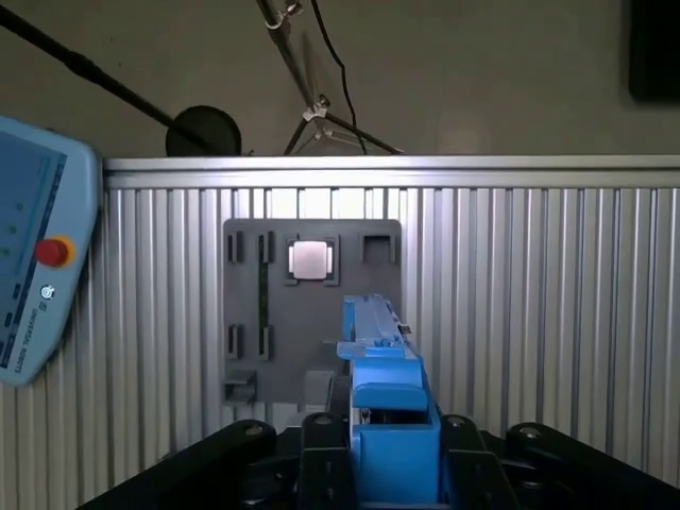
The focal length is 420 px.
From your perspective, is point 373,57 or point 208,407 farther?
point 373,57

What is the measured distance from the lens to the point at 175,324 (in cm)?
49.9

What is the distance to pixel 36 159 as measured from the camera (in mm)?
472

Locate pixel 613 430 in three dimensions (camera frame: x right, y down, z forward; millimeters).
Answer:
(315, 196, 479)

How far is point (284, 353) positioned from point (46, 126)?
1.296 meters

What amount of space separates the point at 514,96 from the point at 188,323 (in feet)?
3.860

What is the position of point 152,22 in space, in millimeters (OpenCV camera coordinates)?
(-578, -737, 1287)

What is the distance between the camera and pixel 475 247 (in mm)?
493

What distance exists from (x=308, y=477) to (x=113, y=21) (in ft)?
5.243

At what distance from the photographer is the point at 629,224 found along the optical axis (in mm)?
474

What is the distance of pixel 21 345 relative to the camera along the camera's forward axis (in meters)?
0.477

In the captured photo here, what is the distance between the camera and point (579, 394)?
0.481m

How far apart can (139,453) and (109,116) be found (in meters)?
1.144

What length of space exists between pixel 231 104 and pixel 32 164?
877 millimetres

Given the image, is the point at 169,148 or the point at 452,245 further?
the point at 169,148

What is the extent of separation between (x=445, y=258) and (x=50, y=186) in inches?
18.08

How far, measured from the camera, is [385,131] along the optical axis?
1.262 metres

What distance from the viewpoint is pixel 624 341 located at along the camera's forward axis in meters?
0.476

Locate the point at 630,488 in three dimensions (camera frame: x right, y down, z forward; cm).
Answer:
(6.2, 4.9, 8.9)

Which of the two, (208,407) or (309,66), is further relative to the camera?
(309,66)

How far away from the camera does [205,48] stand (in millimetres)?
1278
